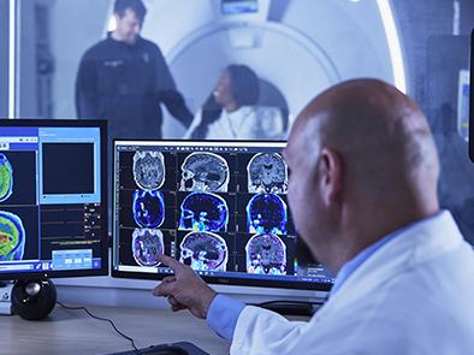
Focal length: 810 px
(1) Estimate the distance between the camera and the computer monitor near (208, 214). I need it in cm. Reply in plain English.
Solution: The computer monitor near (208, 214) appears at a camera distance of 200 cm.
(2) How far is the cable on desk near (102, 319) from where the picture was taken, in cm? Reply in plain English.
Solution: Looking through the camera, the cable on desk near (102, 319) is about 208 cm away.
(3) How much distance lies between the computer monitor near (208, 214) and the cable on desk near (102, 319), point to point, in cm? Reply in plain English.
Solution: As the crow flies, the computer monitor near (208, 214) to the cable on desk near (102, 319) is 39 cm.
